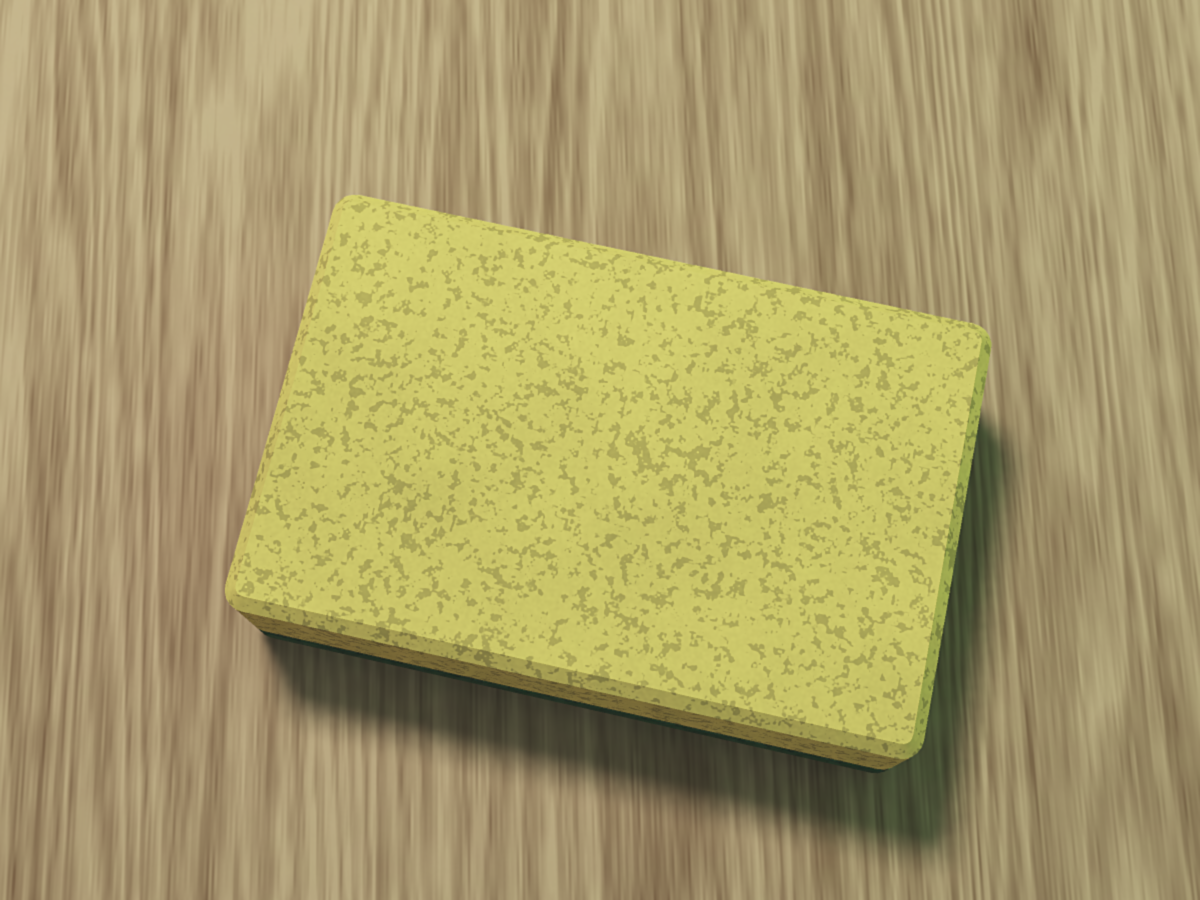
Q1. From this vantage point, how far off is pixel (508, 542)? Measure in m. Round it. Tell me briefly.
A1. The depth is 0.26 m.

Q2. How far back from the lens is the sponge at (617, 483)? Measure in m. Round it. Tell me briefly.
A2. That's 0.26 m.

Q3. Say how far the sponge at (617, 483) is from pixel (508, 542). Measure in m. Round it. Tell me briefly.
A3. Around 0.02 m.

Q4. what is distance of pixel (1104, 571) to the camera
Measure in m. Round it. Tell me briefly.
A4. Roughly 0.29 m.

Q5. whats closer to the camera pixel (10, 378) or pixel (785, 732)
Tell me briefly.
A5. Should be pixel (785, 732).

Q6. Estimate the distance between the camera and pixel (416, 606). Measure in m. Round it. Tell me briefly.
A6. Roughly 0.26 m from the viewpoint.

